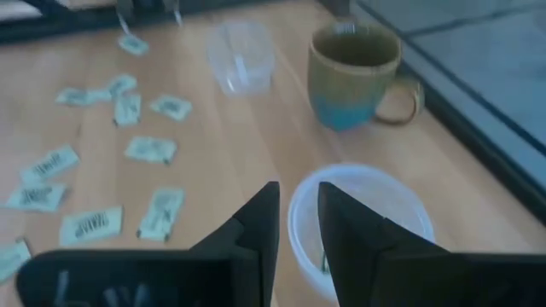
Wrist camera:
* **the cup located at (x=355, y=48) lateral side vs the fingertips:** right
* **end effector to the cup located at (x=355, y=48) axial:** 10.7 in
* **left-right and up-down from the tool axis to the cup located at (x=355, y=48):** right 3.7 in, then up 2.2 in
